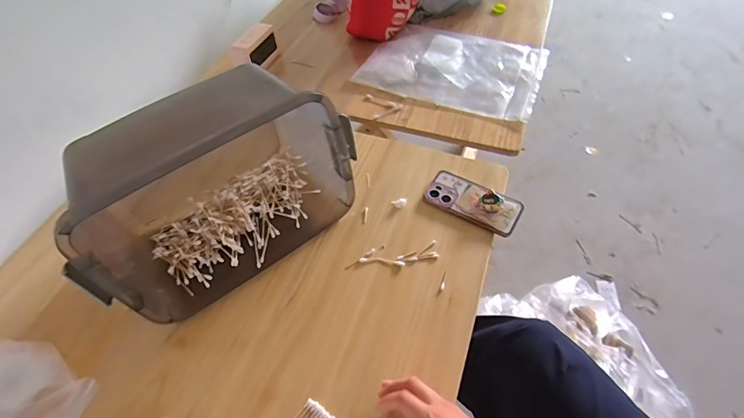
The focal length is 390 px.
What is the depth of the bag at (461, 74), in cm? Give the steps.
Opposite edges: (369, 55), (539, 87)
True size across the view ~ 41.1 cm
Apparent size = sqrt((539 - 369)**2 + (87 - 55)**2) = 173 px
Depth = focal length * true size / apparent size = 390 * 41.1 / 173 = 92.7 cm
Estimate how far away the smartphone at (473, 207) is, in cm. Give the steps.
Opposite edges: (431, 183), (517, 221)
True size across the view ~ 16.7 cm
Apparent size = sqrt((517 - 431)**2 + (221 - 183)**2) = 94 px
Depth = focal length * true size / apparent size = 390 * 16.7 / 94 = 69.3 cm
